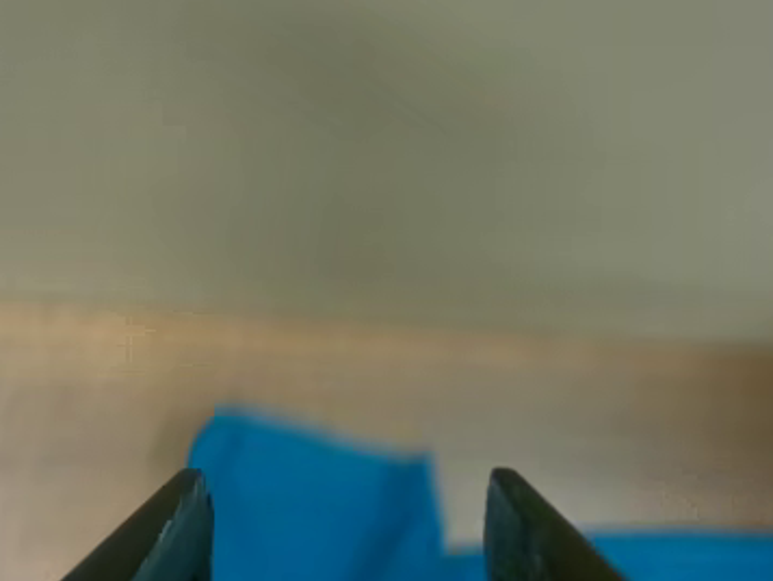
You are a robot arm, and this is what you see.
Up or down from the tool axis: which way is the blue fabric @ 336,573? To aim directly at the blue fabric @ 336,573, the end effector must shift, in its own frame, down.
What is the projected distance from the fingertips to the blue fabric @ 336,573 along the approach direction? The gripper's remaining advance to be level with the blue fabric @ 336,573 is 219mm.
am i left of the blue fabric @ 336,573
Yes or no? No
